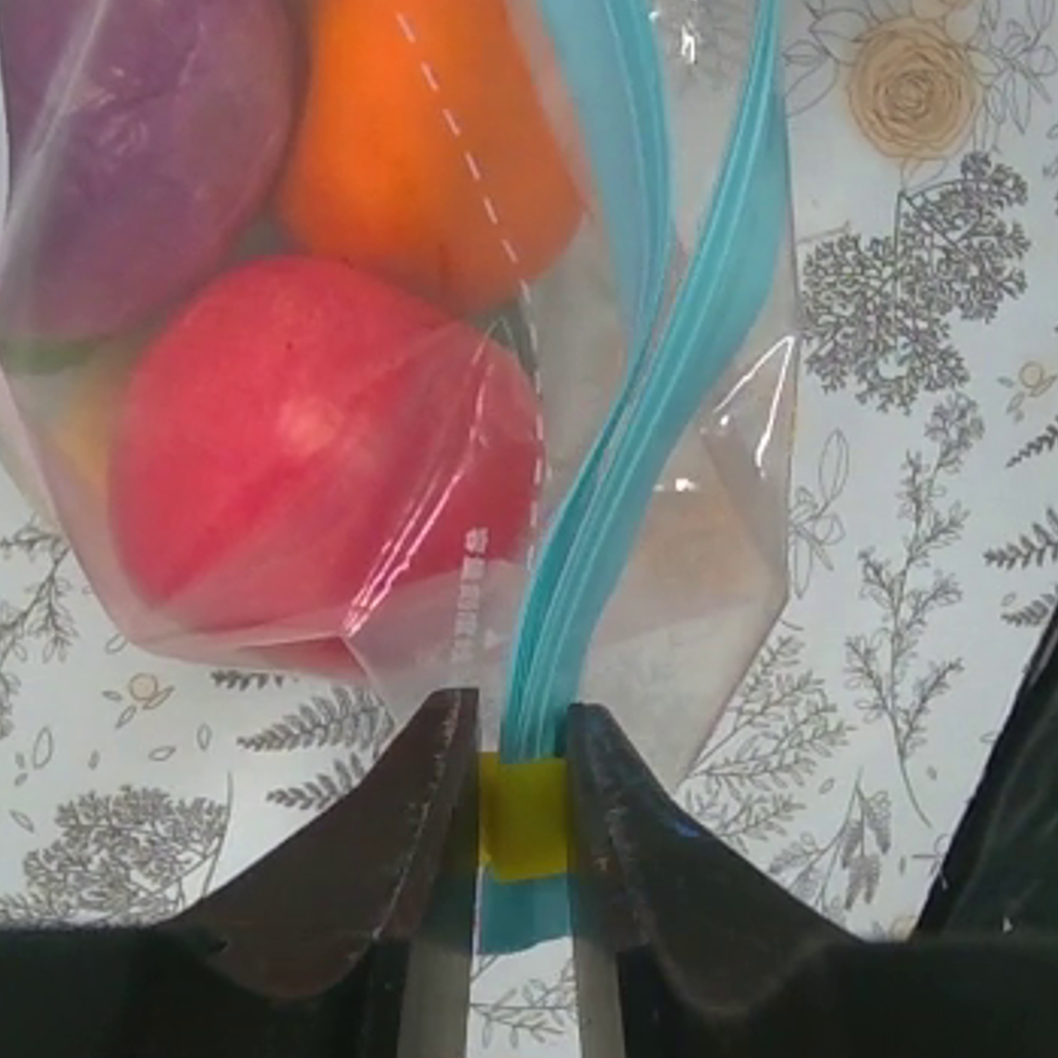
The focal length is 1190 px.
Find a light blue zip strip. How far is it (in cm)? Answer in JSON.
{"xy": [680, 359], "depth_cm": 13.2}
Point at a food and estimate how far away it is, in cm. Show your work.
Pixel: (147, 159)
Edge pixels: (12, 127), (290, 125)
Apparent size = sqrt((290 - 12)**2 + (127 - 125)**2) = 278 px
Physical size ~ 4.1 cm
Depth = focal length * physical size / apparent size = 1190 * 4.1 / 278 = 17.6 cm
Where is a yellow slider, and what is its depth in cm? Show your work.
Pixel: (525, 795)
Edge pixels: (524, 765), (524, 880)
Apparent size = 880 - 765 = 115 px
Physical size ~ 1.4 cm
Depth = focal length * physical size / apparent size = 1190 * 1.4 / 115 = 14.5 cm
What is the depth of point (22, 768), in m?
0.324
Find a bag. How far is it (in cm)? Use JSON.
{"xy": [334, 192], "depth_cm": 19.2}
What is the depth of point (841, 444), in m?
0.349
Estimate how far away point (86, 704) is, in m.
0.325
